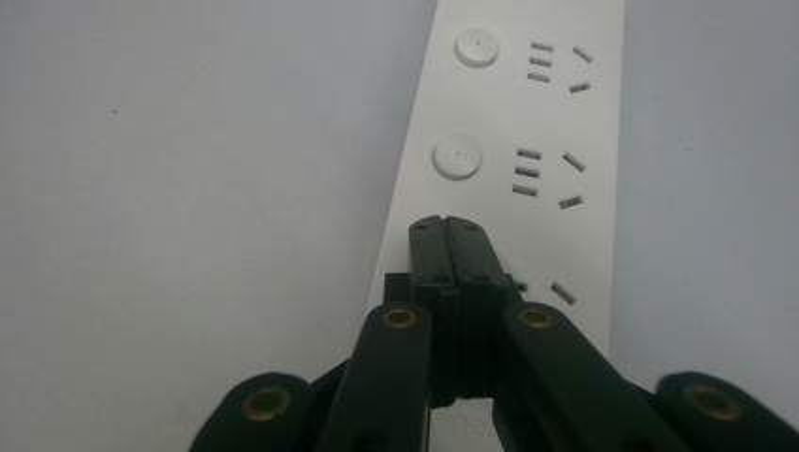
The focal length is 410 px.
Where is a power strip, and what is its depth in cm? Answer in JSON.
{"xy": [511, 153], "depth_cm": 12.5}
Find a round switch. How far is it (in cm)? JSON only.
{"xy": [456, 153], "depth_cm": 12.3}
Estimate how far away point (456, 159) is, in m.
0.12
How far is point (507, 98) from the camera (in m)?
0.13
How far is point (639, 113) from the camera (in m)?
0.17
